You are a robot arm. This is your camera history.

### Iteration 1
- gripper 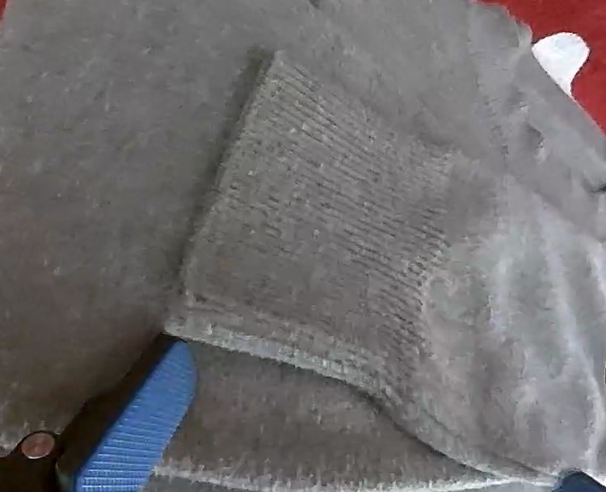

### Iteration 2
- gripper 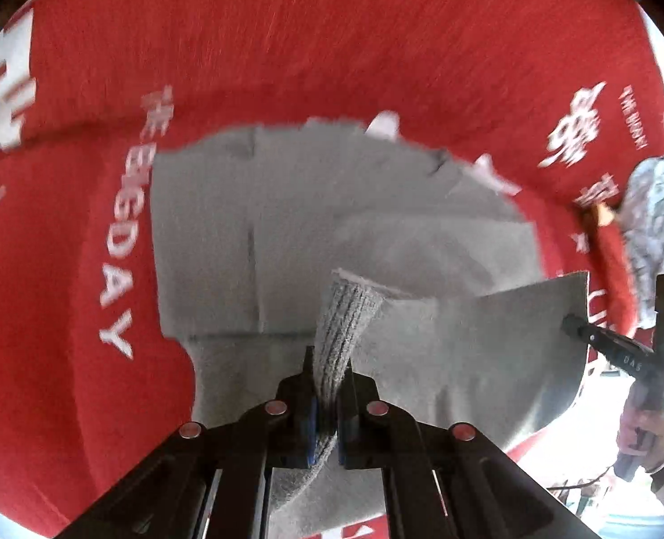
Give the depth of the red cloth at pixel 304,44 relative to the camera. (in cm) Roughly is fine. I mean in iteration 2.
Around 20 cm

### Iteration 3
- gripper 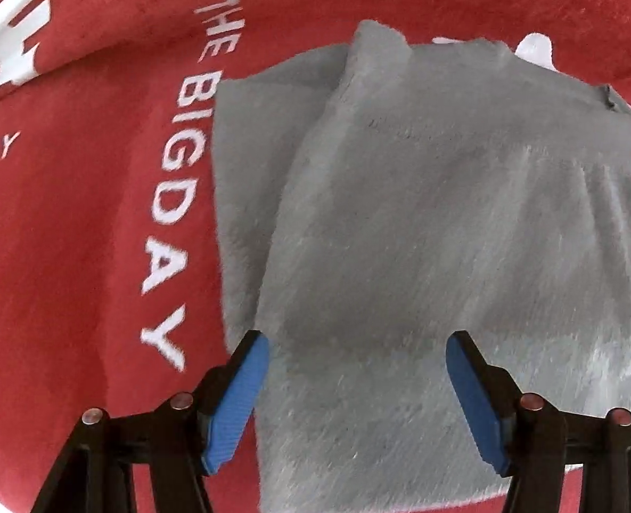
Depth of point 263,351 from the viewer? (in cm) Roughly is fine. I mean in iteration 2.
Around 18 cm

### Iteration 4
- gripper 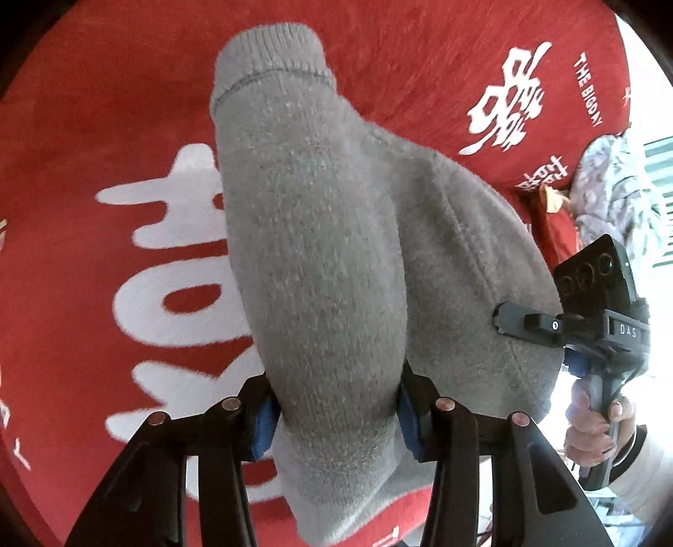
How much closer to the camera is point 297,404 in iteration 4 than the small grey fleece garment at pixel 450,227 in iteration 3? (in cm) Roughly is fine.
5 cm
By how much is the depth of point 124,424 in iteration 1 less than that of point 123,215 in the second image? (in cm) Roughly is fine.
9 cm
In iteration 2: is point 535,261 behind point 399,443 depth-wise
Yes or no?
Yes
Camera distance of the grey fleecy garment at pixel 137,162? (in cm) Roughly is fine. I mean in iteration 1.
Around 12 cm
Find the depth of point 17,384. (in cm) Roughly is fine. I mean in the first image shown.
Around 10 cm
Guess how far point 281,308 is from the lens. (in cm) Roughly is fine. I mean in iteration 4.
Around 9 cm
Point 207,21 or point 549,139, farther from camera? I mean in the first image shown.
Point 549,139
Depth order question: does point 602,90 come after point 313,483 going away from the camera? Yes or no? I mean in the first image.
Yes
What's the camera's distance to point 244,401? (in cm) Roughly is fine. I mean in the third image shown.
Around 10 cm
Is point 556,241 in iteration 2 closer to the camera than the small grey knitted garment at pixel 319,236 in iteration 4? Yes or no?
No
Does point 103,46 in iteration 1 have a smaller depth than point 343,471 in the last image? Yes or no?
No
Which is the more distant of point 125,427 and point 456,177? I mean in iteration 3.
Point 456,177
